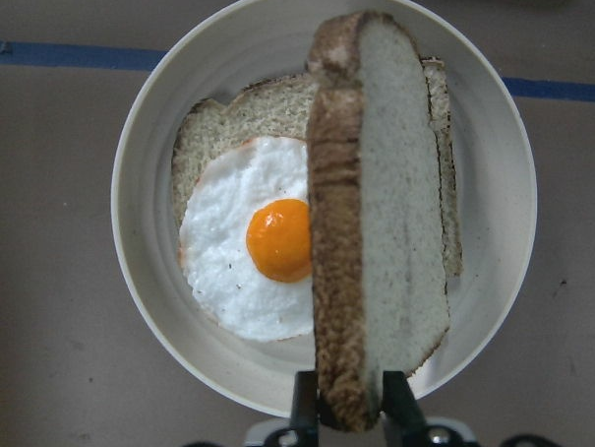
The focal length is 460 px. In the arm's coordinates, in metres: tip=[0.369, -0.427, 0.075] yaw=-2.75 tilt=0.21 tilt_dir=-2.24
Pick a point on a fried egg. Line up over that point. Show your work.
Fried egg: at (246, 226)
Spot straight below the gripper: (350, 399)
Error right in the image ~ -0.033 m
Error up in the image ~ 0.061 m
Image right, in the arm's axes = (cos(yaw), sin(yaw)) = (cos(-2.75), sin(-2.75)) = (-0.924, -0.382)
Image up, in the arm's axes = (-sin(yaw), cos(yaw)) = (0.382, -0.924)
Move = error right * image right + error up * image up = -0.033 * (-0.924, -0.382) + 0.061 * (0.382, -0.924) = (0.054, -0.044) m
New position = tip + move = (0.369, -0.427) + (0.054, -0.044) = (0.423, -0.471) m
Length of the move = sqrt(0.054**2 + (-0.044)**2) = 0.070 m
Lined up to begin with (within 0.02 m)? 0.070 >= 0.02, so no
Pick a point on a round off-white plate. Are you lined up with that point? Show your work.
Round off-white plate: at (257, 39)
Spot straight below the gripper: (350, 399)
Error right in the image ~ -0.026 m
Error up in the image ~ 0.145 m
Image right, in the arm's axes = (cos(yaw), sin(yaw)) = (cos(-2.75), sin(-2.75)) = (-0.924, -0.382)
Image up, in the arm's axes = (-sin(yaw), cos(yaw)) = (0.382, -0.924)
Move = error right * image right + error up * image up = -0.026 * (-0.924, -0.382) + 0.145 * (0.382, -0.924) = (0.079, -0.124) m
New position = tip + move = (0.369, -0.427) + (0.079, -0.124) = (0.448, -0.551) m
Length of the move = sqrt(0.079**2 + (-0.124)**2) = 0.147 m
Lined up (within 0.02 m)? 0.147 >= 0.02, so no
